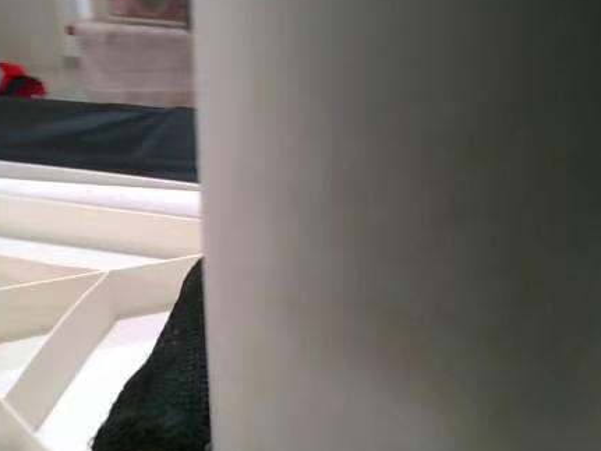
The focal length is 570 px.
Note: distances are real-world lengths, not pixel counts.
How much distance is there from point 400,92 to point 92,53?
1159 millimetres

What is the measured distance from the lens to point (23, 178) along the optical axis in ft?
1.403

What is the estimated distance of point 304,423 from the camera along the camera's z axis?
6.2cm

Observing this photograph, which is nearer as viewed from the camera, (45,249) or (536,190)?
(536,190)

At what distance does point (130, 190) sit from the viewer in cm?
40.5

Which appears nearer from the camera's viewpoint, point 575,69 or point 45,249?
point 575,69

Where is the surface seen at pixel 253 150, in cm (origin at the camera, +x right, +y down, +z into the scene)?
(-0.5, -0.7, 5.5)

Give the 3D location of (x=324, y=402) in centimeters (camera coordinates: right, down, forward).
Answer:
(0.3, 1.9, 6.0)

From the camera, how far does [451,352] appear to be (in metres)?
0.055

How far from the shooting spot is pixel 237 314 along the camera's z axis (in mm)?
62

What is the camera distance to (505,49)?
0.047m

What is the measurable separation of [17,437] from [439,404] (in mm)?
229

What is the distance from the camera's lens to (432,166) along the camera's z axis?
0.050 m

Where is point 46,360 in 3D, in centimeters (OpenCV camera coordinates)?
(-12.0, 6.4, 26.3)

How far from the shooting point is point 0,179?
0.413m

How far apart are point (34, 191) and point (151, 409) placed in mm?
376

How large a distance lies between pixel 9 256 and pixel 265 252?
0.335m

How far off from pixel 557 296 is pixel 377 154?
21 mm

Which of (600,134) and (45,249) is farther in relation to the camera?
(45,249)

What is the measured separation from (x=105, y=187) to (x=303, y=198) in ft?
1.254

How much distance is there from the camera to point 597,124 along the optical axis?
0.047 m
